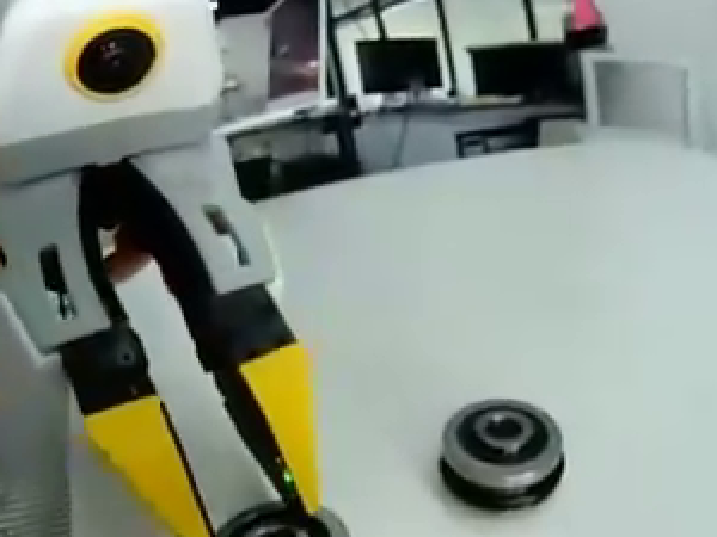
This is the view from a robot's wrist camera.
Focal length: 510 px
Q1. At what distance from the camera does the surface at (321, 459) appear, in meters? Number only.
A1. 0.181

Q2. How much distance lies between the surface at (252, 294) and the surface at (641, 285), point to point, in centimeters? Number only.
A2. 27.1

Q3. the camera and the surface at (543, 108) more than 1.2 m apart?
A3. Yes

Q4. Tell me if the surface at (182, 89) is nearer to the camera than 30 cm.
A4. Yes

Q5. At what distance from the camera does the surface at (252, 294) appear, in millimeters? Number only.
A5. 144

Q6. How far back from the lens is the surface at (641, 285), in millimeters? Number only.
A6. 301

